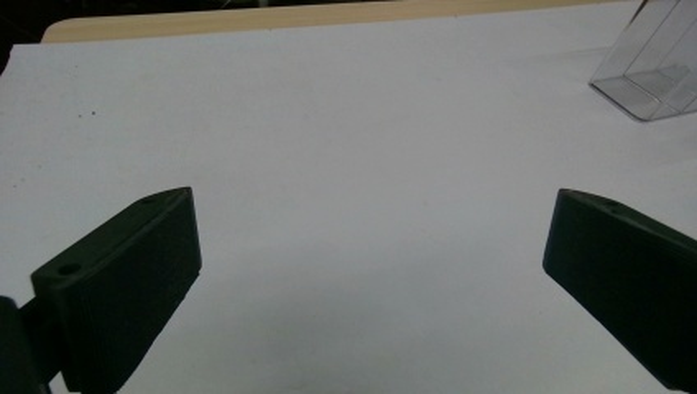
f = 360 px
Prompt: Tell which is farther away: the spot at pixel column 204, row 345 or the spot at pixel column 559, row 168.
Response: the spot at pixel column 559, row 168

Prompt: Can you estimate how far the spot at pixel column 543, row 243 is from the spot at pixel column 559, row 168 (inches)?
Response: 2.8 in

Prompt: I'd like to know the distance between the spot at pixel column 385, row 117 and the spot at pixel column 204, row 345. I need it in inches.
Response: 7.4 in

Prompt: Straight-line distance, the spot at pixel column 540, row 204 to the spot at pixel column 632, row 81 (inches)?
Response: 6.9 in

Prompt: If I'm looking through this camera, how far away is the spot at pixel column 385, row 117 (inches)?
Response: 10.3 in

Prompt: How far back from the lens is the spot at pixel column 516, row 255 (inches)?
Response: 7.6 in

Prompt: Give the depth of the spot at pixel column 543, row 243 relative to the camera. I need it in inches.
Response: 7.9 in

